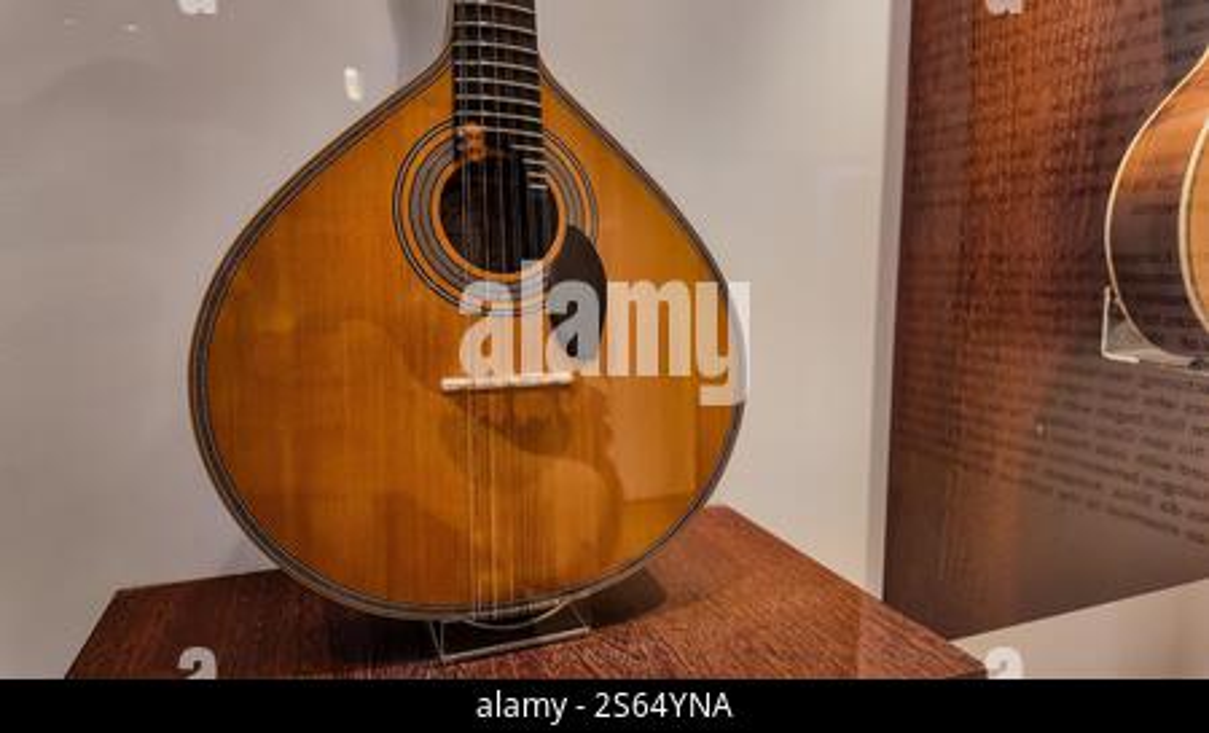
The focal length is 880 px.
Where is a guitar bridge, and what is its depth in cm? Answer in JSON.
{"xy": [506, 382], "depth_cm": 58.4}
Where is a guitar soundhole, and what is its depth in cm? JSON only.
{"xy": [498, 216], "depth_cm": 59.2}
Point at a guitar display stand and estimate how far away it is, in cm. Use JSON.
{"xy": [506, 634], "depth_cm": 61.9}
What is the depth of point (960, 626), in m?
0.89
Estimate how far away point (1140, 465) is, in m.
0.65
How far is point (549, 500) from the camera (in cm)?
60.3
